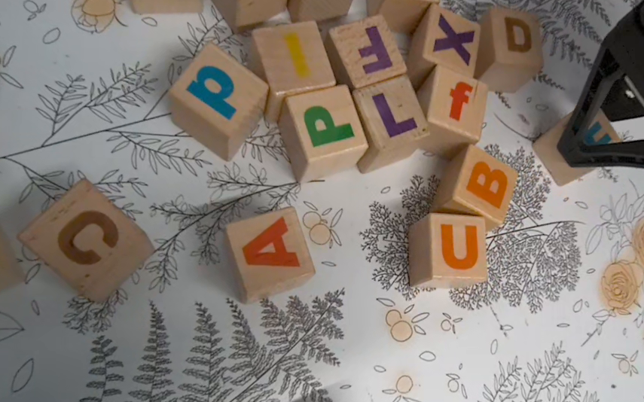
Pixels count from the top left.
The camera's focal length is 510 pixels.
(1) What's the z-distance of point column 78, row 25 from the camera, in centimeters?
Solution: 25.2 centimeters.
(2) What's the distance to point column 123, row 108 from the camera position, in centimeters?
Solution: 24.6 centimeters.
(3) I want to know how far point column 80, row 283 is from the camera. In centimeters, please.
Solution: 19.5 centimeters.
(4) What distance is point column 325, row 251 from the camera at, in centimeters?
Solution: 24.7 centimeters.
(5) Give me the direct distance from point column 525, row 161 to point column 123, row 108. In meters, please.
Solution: 0.207 meters.
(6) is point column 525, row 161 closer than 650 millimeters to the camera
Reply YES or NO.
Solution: YES.
